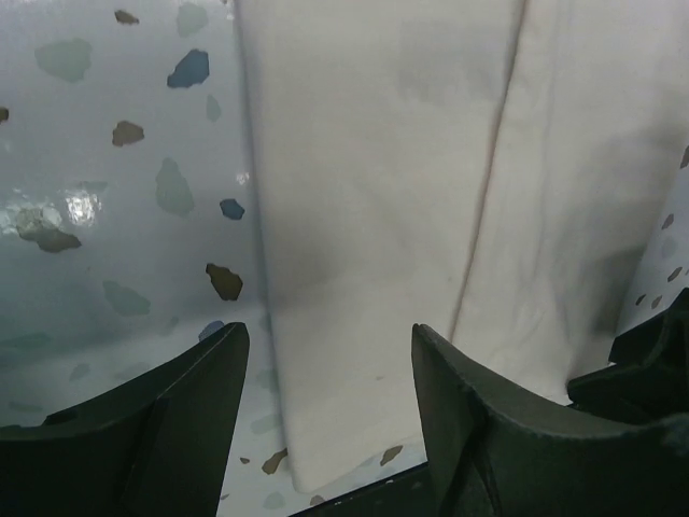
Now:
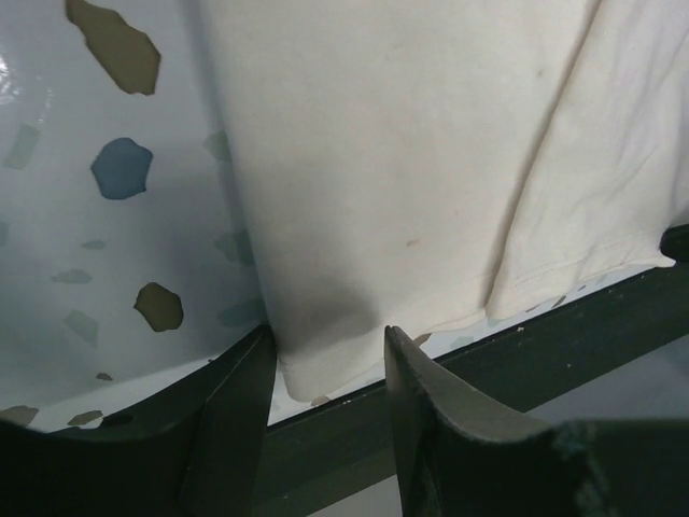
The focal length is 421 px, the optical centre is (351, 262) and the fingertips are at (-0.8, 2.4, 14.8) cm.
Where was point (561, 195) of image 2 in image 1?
[479, 347]
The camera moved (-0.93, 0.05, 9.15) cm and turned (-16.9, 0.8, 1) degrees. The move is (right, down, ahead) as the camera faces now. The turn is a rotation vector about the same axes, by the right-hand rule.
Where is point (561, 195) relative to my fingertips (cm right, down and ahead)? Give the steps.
In image 1: (479, 347)
Lens distortion: small
Without the rotation = (479, 347) rotated by (16.9, -0.8, -1) degrees = (471, 219)
Parallax in x = 471 - 561 = -90 px
Pixels from centre = 471 - 351 = 120 px
Depth = (focal length · move right - pixels from centre · move ahead) / parallax = (421 · (-0.93) - 120 · 9.15) / (-90) = (-391.53 - 1098) / (-90) = -1489.53 / (-90) = 16.6 cm
Right of the camera = (x - centre x) · depth / focal length = (561 - 351) · 16.6 / 421 = 8.3 cm
Down from the camera = (y - centre y) · depth / focal length = (195 - 262) · 16.6 / 421 = -2.6 cm
Offset = (right, down, depth) - fingertips = (8.3, -2.6, 16.6) - (-0.8, 2.4, 14.8) = (9.1, -5.0, 1.8) cm
Between the fingers? no
